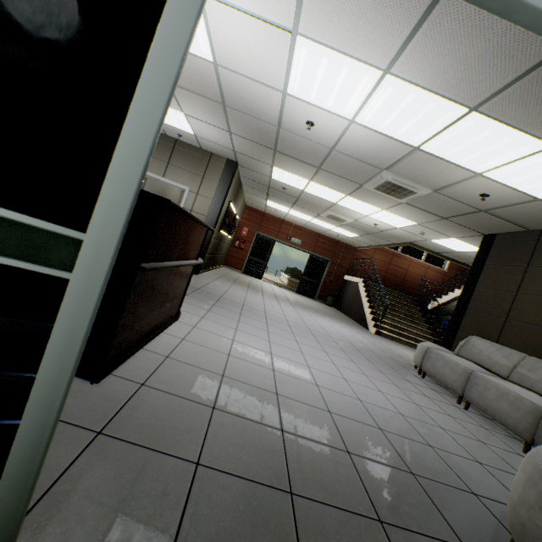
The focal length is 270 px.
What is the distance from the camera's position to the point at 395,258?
46.4 ft

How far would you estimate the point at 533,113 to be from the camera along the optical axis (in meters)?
2.62

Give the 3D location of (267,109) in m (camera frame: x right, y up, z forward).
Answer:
(-0.06, 2.54, 4.27)

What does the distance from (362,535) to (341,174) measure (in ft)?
18.2

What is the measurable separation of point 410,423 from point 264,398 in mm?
1712

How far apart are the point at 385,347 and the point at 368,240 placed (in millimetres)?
5203

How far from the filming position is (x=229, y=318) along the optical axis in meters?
4.27

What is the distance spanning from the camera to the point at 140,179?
2.44ft

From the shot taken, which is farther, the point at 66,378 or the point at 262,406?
the point at 262,406

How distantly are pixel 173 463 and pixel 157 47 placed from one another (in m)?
1.62

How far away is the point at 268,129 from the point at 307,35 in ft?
7.49

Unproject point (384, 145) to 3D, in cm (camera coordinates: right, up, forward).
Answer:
(170, 188, 404)

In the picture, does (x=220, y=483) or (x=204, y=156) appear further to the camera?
(x=204, y=156)

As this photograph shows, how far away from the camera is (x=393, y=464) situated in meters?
1.97

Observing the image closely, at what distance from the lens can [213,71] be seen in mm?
3809

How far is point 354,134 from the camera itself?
160 inches

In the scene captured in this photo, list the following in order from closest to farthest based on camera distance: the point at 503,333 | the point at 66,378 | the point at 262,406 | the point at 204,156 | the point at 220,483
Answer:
the point at 66,378 → the point at 220,483 → the point at 262,406 → the point at 503,333 → the point at 204,156

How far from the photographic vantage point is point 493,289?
5352 mm

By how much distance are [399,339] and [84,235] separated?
10.0 meters

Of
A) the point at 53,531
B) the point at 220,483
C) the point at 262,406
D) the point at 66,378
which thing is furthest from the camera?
the point at 262,406

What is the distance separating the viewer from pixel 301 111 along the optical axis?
397 cm

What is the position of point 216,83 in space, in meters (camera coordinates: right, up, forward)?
(-0.82, 2.82, 4.07)

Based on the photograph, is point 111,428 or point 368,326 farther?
point 368,326
